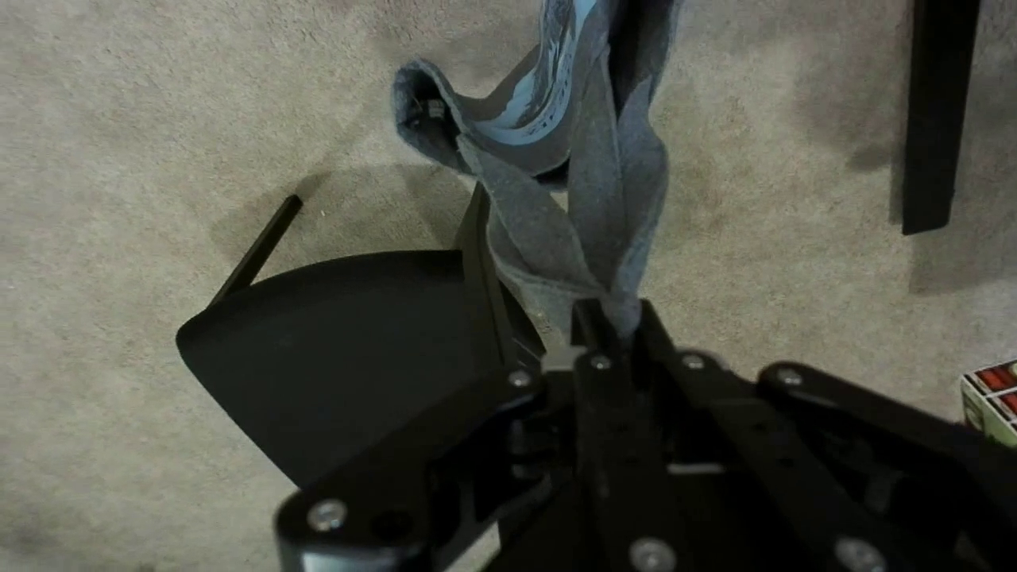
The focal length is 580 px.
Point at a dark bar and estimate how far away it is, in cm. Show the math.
Position in the image: (937, 112)
Opposite edges: (908, 115), (964, 119)
Span in pixels = √((964 - 908)² + (119 - 115)²) = 56 px
Real span ≈ 9.2 cm
Distance = focal length · real span / span in pixels = 580 · 9.2 / 56 = 95.3 cm
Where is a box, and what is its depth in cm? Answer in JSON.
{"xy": [994, 397], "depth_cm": 128.0}
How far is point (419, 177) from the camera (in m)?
1.11
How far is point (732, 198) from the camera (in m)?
1.13
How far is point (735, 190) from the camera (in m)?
1.12
